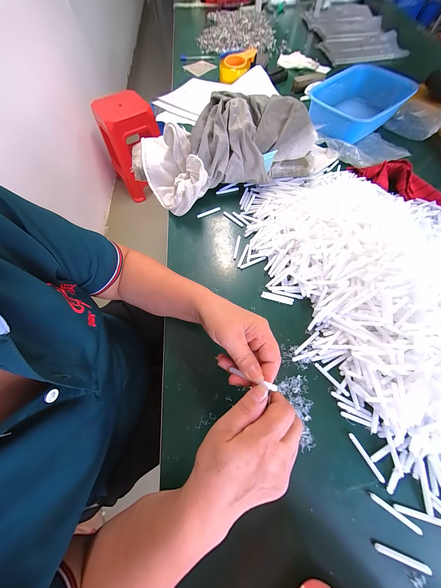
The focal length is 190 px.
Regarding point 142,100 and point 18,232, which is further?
point 142,100

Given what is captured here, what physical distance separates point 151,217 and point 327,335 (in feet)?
5.149

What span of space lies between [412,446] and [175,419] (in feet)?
1.074

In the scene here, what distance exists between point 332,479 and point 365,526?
53mm

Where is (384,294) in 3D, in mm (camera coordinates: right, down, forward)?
(263, 1, 299)

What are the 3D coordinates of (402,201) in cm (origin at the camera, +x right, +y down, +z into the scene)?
(41.2, -21.0, 42.0)

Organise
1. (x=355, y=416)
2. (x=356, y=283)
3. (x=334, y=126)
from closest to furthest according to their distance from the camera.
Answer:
(x=355, y=416)
(x=356, y=283)
(x=334, y=126)

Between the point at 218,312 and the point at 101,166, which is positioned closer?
the point at 218,312

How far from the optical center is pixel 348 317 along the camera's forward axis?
31.3cm

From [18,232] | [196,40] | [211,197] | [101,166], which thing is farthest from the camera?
[101,166]

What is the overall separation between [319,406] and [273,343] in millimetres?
166

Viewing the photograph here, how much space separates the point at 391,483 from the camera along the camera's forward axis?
244 millimetres

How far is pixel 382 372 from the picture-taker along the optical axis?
0.276 metres

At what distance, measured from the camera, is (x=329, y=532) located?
22.7 centimetres

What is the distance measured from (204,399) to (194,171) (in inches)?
16.74

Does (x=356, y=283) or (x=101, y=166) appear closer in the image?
(x=356, y=283)

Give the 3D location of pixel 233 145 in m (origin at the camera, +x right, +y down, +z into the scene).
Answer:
(0.027, -0.308, 0.386)

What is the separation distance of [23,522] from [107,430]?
0.094 metres

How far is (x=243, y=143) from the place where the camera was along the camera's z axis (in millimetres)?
383

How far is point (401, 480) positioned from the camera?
24.8 centimetres

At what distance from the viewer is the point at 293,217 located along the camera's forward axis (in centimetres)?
39.0

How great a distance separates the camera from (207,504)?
0.166 meters

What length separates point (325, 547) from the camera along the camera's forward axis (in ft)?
0.732
